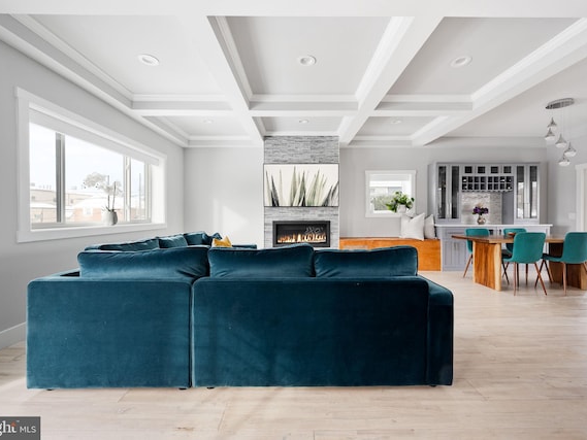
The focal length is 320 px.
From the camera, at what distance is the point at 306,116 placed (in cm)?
495

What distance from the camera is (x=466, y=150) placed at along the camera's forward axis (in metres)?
6.62

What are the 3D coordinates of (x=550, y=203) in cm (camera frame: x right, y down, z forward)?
(535, -34, 653)

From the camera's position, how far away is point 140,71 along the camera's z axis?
3.59m

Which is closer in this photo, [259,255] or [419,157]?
[259,255]

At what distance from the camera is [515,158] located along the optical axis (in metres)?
6.62

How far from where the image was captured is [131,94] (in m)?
4.22

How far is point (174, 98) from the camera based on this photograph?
14.2 feet

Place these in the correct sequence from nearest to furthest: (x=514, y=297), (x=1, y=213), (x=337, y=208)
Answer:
(x=1, y=213)
(x=514, y=297)
(x=337, y=208)

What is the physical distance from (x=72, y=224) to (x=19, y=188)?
3.60ft

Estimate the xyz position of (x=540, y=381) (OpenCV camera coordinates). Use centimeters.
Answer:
(155, 102, 198)

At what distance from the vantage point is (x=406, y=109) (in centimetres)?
424

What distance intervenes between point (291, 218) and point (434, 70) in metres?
3.51

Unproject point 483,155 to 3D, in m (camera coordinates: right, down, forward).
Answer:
(3.98, -1.36, 6.60)

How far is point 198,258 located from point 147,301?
0.38 m

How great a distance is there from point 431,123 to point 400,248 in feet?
13.9

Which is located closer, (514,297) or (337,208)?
(514,297)

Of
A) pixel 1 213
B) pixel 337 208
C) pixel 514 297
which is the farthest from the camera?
pixel 337 208

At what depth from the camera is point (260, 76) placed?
3.70 meters

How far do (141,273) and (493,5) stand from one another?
2.88 metres

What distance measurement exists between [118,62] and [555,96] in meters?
5.42

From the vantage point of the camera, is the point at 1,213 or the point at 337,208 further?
the point at 337,208

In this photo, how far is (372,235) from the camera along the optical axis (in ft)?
22.3
